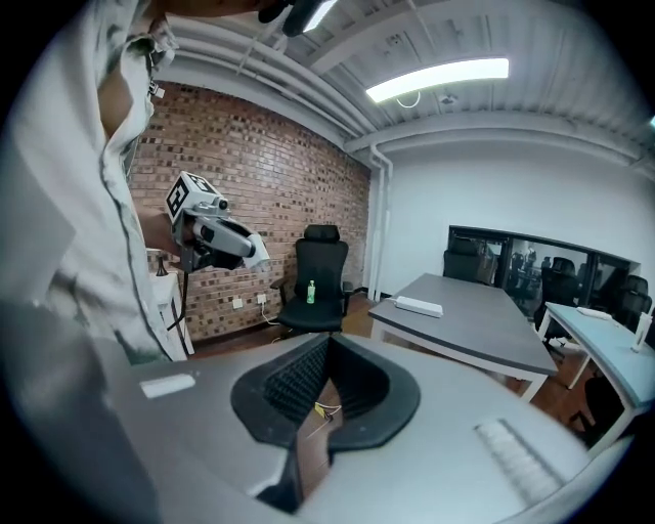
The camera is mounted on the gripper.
The point at column 262, row 120 appears at a camera distance of 1.12 metres.
Looking at the point at column 392, row 138 and the point at column 358, row 187, what sits nearer the lens is the point at column 392, row 138.
Seen from the camera, of the point at column 290, row 124 and the point at column 401, row 177 the further one is the point at column 401, row 177.
Relative to the camera, the point at column 203, row 285 sits at a depth of 1.05 metres.
The point at column 225, row 170 is at a depth of 1.03 metres.
As the crow flies, the point at column 290, row 124 to the point at column 401, row 177 is 1.74 metres.
